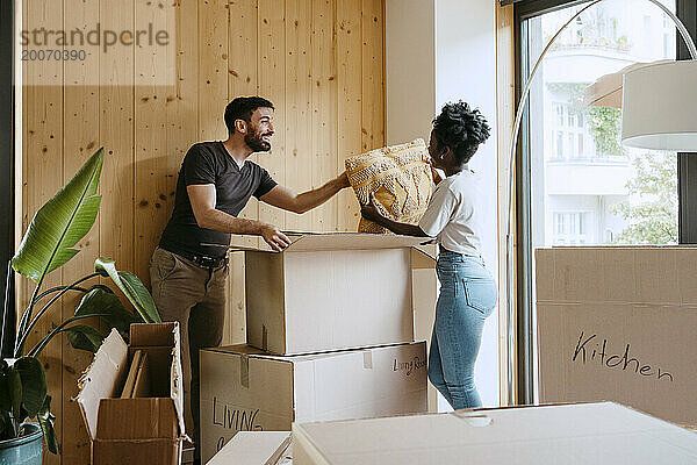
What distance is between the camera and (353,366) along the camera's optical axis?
2.40 m

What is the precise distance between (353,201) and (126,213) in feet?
4.01

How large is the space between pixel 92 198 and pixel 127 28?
3.52ft

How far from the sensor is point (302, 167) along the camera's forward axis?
3621 mm

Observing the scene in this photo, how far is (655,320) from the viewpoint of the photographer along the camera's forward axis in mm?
1301

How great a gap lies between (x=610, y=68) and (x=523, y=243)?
3.02 ft

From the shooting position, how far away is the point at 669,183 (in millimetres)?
2979

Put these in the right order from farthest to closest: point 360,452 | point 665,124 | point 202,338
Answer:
point 202,338 → point 665,124 → point 360,452

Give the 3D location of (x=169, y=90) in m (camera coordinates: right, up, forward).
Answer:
(-0.81, 0.64, 3.24)

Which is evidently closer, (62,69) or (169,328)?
(169,328)

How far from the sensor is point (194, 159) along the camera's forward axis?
3018mm

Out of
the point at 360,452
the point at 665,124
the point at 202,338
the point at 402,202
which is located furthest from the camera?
the point at 202,338

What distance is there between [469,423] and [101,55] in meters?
2.92

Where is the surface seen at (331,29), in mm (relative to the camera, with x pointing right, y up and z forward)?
(-87, 1041, 3705)

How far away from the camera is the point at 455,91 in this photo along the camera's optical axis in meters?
3.52

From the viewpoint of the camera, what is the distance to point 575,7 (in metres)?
3.36

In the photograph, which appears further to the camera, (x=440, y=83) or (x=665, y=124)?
(x=440, y=83)

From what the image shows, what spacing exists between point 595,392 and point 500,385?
227 cm

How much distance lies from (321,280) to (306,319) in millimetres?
135

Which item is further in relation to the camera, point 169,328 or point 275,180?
point 275,180

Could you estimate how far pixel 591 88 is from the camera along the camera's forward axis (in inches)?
120

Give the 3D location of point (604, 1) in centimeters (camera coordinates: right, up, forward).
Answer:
(115, 104, 324)

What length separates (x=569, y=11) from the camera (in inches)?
134
